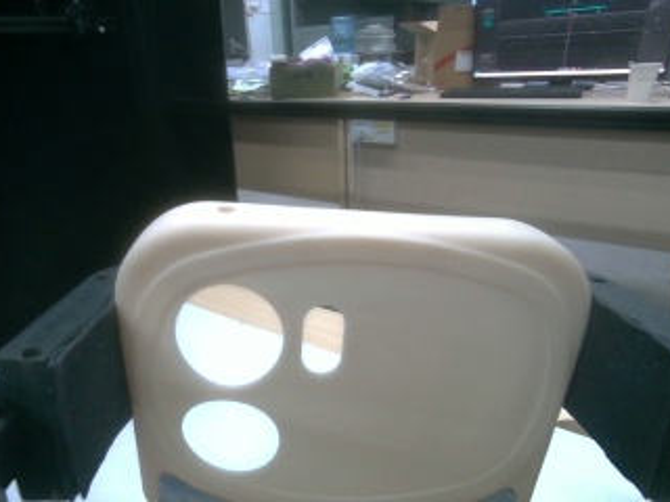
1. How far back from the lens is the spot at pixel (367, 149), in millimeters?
1699 millimeters
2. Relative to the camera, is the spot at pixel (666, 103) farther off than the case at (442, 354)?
yes
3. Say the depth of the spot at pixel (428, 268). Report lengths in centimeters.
7.2 centimeters
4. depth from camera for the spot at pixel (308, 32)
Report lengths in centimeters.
490.7 centimeters
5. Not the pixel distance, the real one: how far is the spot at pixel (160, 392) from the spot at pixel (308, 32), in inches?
212.5 inches
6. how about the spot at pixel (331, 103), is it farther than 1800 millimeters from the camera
no
